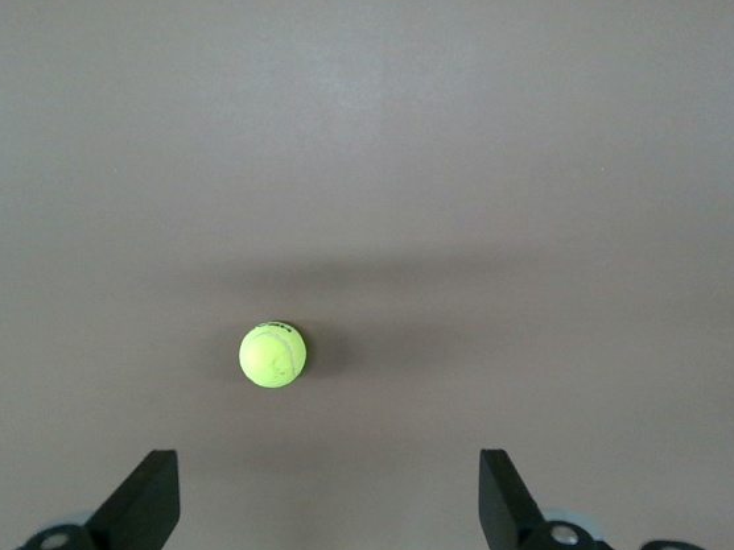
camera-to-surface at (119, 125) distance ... 49.3 centimetres
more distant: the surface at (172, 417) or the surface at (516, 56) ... The surface at (172, 417)
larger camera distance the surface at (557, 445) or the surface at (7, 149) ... The surface at (557, 445)
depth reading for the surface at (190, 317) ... 54.0 centimetres
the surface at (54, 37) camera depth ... 47.3 centimetres
